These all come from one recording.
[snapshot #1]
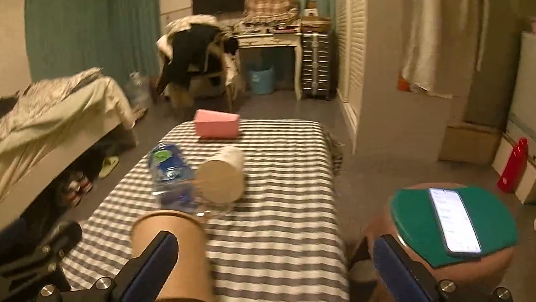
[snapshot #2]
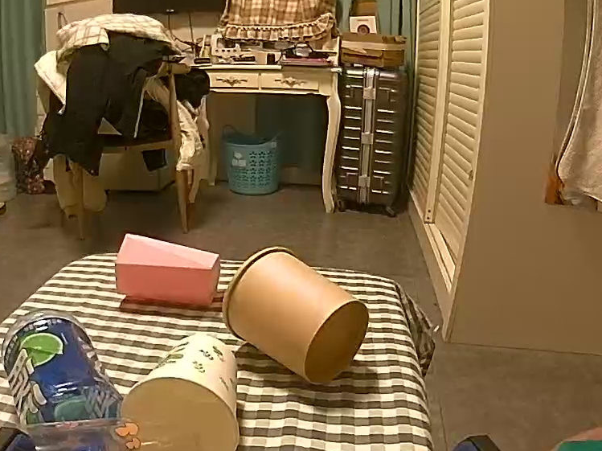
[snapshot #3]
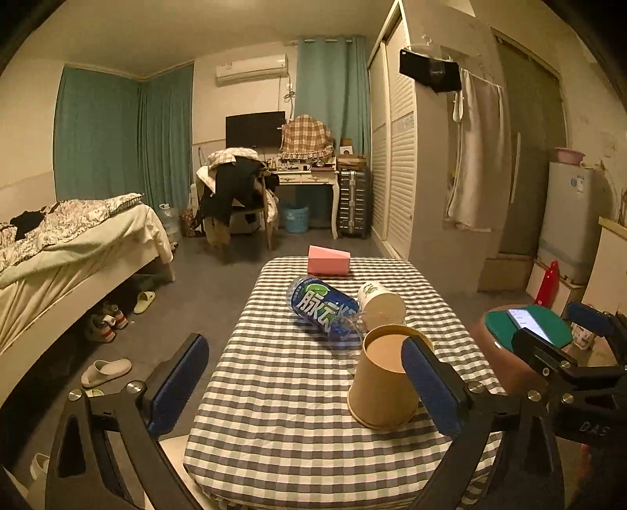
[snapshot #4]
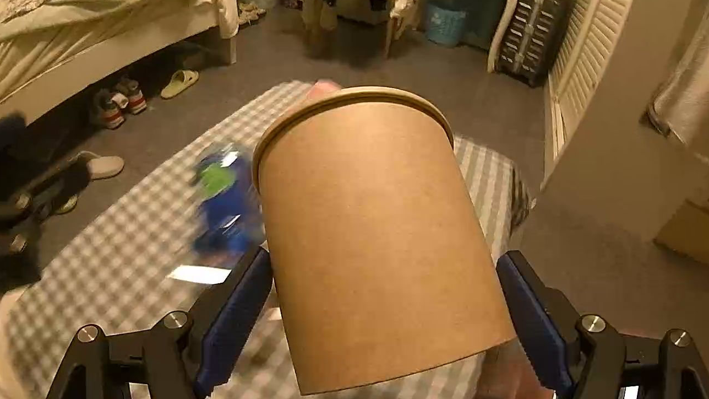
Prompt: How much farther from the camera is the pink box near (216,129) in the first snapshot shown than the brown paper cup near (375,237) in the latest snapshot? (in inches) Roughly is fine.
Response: 16

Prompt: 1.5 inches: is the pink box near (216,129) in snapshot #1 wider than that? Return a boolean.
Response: true

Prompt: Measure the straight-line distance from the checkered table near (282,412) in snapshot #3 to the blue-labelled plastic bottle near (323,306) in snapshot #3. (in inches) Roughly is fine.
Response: 6

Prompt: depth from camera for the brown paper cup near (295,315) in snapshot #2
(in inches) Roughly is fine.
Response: 14

